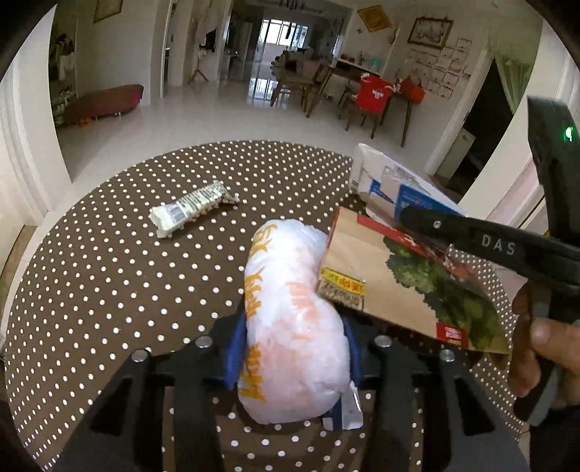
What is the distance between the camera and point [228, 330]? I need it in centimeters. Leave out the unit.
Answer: 8.8
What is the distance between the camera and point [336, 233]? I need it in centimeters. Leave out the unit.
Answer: 13.2
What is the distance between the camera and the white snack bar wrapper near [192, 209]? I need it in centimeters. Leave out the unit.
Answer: 17.8
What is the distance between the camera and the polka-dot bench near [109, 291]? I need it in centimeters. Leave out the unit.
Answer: 12.5
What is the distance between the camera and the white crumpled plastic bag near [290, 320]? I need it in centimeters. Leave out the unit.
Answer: 8.9
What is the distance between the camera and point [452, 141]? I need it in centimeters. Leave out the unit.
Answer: 204.1
